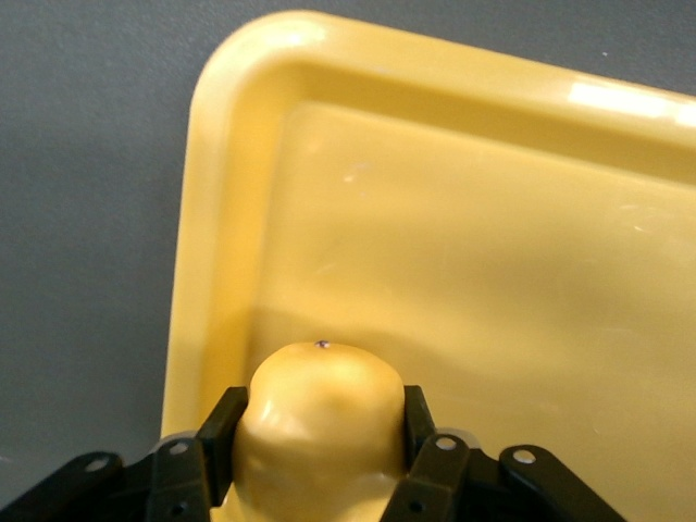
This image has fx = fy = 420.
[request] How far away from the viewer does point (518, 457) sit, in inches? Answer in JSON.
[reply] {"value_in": 4.2}
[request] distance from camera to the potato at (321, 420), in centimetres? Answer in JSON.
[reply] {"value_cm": 12.5}
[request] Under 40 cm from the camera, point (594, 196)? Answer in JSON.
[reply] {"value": true}
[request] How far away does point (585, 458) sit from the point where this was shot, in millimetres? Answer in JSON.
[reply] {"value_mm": 187}
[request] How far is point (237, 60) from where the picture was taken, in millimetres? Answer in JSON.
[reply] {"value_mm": 136}
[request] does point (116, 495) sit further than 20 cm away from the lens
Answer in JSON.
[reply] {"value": false}
